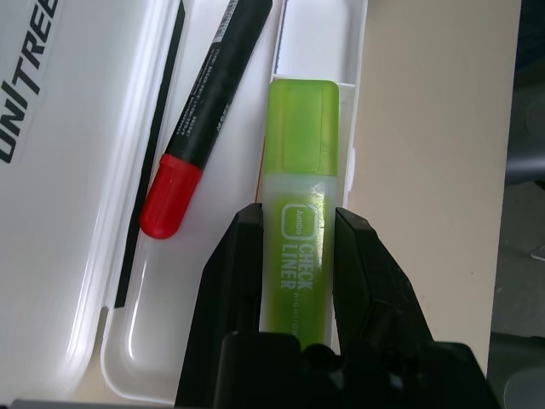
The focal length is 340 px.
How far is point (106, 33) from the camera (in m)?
0.123
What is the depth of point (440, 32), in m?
0.161
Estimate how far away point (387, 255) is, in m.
0.092
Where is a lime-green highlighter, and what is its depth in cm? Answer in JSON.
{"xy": [300, 199], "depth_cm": 10.7}
